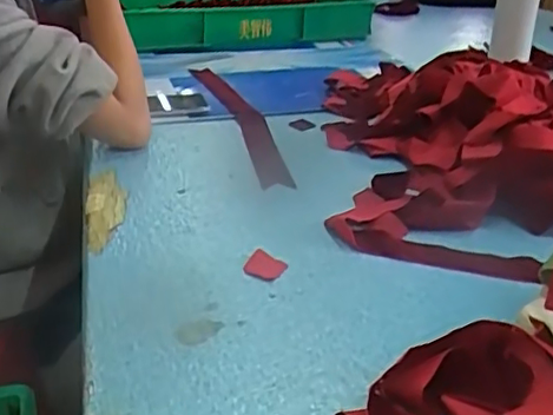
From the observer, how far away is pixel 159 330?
0.495 m

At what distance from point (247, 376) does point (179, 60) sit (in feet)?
2.811

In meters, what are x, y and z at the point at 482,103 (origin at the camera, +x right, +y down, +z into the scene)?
(0.237, -0.120, 0.779)

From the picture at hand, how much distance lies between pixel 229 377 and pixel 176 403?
0.042 metres

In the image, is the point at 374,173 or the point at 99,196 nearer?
the point at 99,196

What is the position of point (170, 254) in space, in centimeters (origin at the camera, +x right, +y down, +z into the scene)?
(-9.6, 4.2, 61.0)

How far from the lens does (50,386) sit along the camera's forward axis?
1.474 meters

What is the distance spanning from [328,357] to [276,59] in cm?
88.2

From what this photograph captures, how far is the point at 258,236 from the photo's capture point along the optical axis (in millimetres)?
628

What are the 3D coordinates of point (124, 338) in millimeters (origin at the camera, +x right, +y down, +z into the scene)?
(-109, 94, 485)

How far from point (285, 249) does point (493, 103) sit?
32.9 centimetres

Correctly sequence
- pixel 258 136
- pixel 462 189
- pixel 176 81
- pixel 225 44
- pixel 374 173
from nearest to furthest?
1. pixel 462 189
2. pixel 374 173
3. pixel 258 136
4. pixel 176 81
5. pixel 225 44

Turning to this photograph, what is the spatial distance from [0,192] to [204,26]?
1.949ft

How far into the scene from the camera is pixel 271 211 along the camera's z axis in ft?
2.221

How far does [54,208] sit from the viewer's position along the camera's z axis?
0.857 metres

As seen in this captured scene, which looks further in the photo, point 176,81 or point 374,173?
point 176,81

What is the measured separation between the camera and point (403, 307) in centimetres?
52.7

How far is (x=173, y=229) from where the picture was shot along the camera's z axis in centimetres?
64.8

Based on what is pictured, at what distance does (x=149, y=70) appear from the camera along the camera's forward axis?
1155 mm

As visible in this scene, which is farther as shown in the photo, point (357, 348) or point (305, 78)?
point (305, 78)

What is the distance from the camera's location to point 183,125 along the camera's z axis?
35.70 inches

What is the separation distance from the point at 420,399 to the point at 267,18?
0.992 m

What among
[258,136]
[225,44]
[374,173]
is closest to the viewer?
[374,173]
